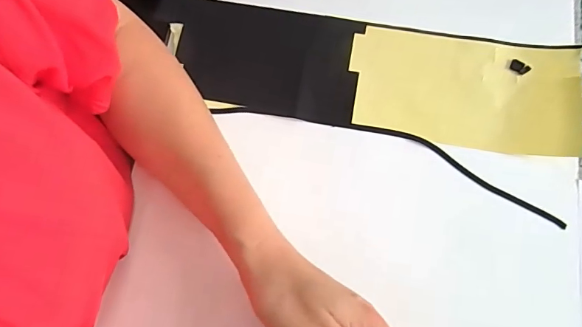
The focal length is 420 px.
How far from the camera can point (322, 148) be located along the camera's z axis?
38.6cm

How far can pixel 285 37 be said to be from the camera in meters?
0.406

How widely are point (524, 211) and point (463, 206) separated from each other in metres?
0.047

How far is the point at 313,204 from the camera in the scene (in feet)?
1.361

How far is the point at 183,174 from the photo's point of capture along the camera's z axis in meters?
0.306

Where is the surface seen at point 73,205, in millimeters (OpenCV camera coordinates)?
(-117, 23, 225)

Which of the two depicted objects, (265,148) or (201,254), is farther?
(265,148)

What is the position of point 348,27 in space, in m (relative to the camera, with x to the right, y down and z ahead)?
(0.054, -0.128, 0.392)

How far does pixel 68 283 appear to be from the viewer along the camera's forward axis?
0.764ft

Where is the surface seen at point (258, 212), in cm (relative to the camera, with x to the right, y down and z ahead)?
(-2.2, 3.4, 28.7)

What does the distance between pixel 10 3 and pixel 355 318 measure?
0.247 metres

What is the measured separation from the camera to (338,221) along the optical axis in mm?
414

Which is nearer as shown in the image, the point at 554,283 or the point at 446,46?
the point at 554,283

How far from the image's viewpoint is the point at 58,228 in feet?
0.718

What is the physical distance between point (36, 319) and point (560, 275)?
1.211 feet

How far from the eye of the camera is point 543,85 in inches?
14.53

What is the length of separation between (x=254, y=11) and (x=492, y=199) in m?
0.275

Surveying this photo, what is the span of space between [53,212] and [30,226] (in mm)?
12

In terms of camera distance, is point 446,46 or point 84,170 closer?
point 84,170

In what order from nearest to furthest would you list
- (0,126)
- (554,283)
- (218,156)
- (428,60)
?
1. (0,126)
2. (218,156)
3. (554,283)
4. (428,60)

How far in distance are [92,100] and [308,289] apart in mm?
198

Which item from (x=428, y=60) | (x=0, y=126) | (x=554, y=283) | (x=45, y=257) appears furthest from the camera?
(x=428, y=60)

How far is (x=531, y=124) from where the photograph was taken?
0.358 metres
